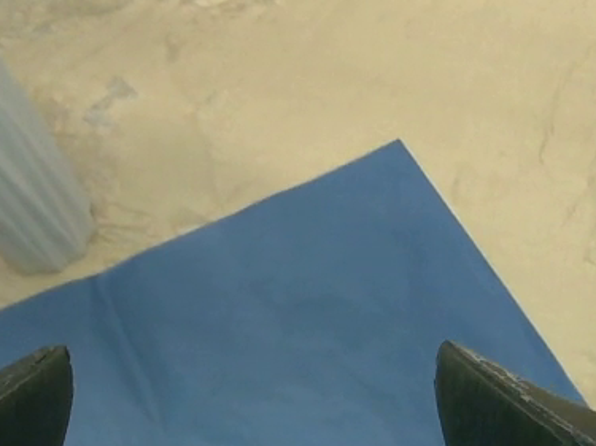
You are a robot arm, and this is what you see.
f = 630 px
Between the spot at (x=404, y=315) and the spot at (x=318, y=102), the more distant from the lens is the spot at (x=318, y=102).
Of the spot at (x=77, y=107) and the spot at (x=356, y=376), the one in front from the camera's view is the spot at (x=356, y=376).
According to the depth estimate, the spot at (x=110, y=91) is 561 mm from the camera.
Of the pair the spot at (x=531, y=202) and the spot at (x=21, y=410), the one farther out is the spot at (x=531, y=202).
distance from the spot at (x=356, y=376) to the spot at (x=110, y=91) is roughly 332 mm
